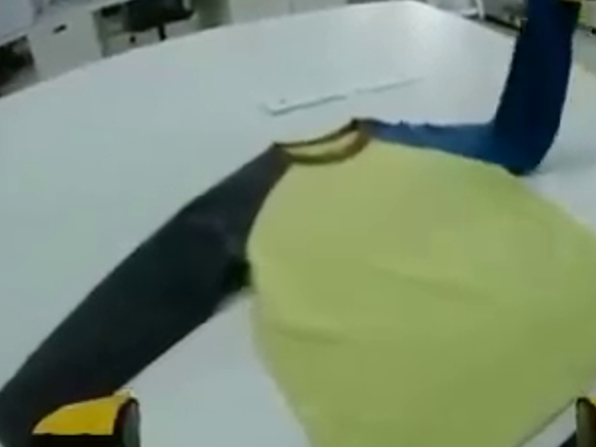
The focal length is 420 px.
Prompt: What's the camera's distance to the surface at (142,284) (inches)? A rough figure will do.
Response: 15in.

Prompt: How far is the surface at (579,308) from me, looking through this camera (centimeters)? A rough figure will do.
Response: 32cm.

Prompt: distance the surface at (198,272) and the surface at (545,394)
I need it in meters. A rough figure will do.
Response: 0.32m.

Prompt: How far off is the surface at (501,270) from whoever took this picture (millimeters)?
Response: 366mm.

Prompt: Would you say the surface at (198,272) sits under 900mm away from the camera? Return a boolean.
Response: True

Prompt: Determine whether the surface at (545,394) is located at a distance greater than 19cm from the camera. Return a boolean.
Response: True

